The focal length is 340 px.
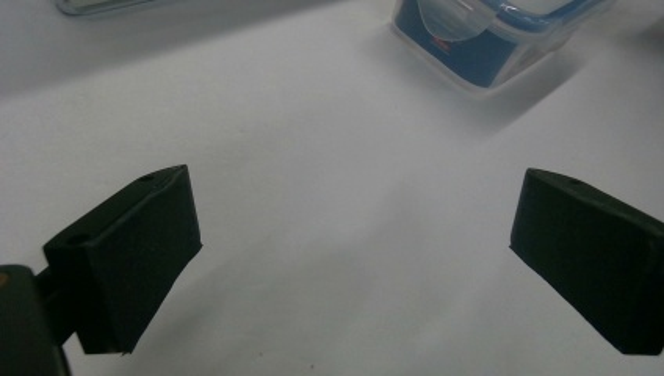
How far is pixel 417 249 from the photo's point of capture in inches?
5.49

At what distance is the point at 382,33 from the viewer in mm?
216

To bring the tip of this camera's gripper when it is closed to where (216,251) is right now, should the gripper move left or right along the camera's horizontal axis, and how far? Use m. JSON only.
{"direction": "left", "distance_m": 0.052}

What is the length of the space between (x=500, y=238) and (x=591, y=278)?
0.079 metres

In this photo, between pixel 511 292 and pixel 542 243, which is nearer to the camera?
pixel 542 243

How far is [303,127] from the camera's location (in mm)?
163

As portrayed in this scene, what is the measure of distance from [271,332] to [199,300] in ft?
0.088

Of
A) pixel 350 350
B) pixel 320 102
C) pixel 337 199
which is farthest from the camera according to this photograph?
pixel 320 102

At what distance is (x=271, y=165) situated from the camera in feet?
0.488

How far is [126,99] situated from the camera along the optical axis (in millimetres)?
153

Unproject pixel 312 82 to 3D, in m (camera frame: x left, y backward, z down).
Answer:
(0.011, -0.181, -0.056)

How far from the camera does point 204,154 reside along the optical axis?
14.5 centimetres

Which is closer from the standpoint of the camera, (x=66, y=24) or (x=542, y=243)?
(x=542, y=243)

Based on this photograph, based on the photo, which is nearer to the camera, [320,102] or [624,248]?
[624,248]

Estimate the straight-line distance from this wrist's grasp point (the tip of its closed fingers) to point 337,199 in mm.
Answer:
35

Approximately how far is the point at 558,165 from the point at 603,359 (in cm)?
9.6

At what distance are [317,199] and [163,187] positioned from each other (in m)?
0.073

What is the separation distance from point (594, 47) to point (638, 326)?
27.2 cm

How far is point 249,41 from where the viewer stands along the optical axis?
18.9cm

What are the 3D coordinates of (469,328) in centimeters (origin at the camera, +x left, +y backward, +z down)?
(-5.1, -12.5, 5.2)

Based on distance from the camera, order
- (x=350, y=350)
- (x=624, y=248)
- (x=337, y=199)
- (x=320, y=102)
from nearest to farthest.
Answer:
(x=624, y=248)
(x=350, y=350)
(x=337, y=199)
(x=320, y=102)

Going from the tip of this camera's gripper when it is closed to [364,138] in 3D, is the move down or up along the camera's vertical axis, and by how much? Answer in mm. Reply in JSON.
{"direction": "up", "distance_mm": 26}

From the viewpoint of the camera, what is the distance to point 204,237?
0.126m

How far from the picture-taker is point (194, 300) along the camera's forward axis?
0.114 meters

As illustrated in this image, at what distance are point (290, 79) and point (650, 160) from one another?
21.2 cm

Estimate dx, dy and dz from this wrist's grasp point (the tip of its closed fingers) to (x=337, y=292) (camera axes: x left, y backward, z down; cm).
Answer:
(0.8, -1.3, 3.6)

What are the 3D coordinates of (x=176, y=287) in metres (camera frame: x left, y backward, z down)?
(0.053, -0.115, 0.034)
